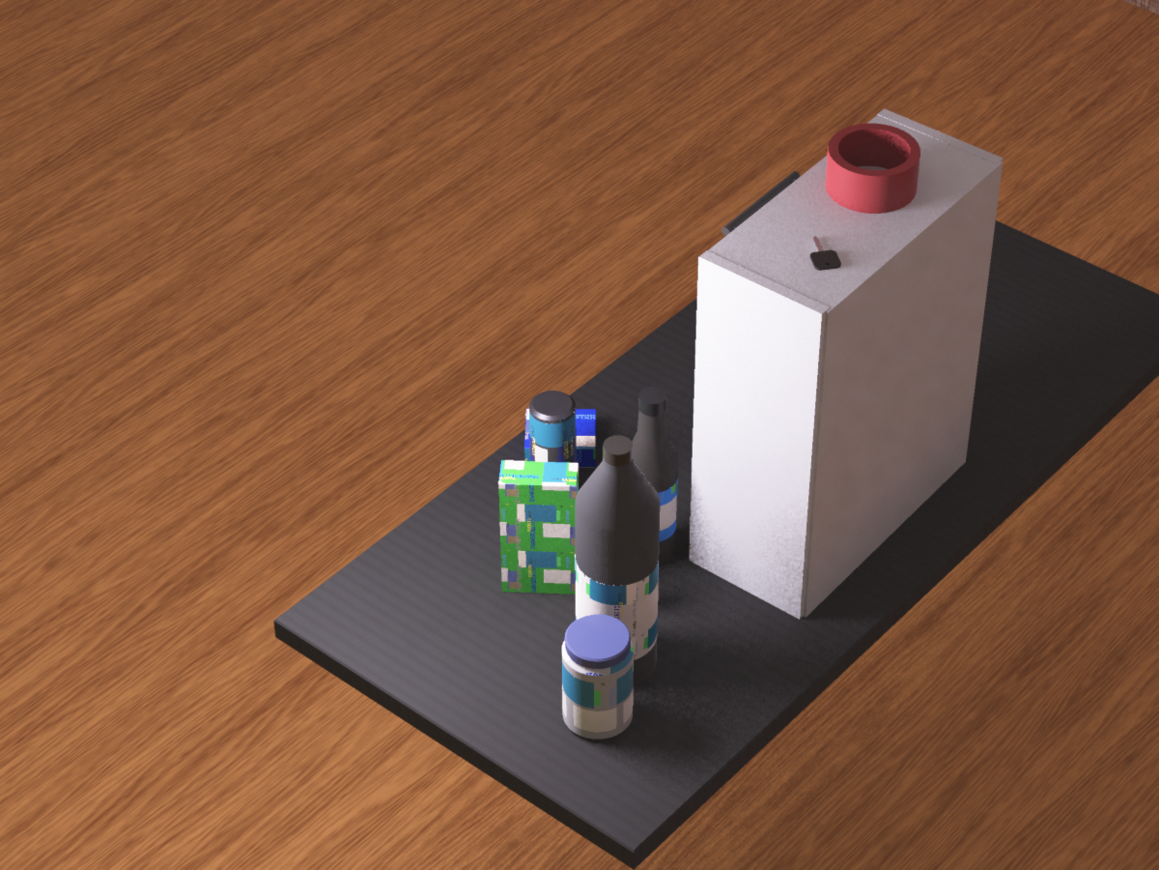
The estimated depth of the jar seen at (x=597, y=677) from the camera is 273 cm.
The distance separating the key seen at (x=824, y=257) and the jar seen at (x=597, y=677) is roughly 49 cm.
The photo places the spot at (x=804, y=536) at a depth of 286 cm.
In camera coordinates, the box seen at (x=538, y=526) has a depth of 290 cm.
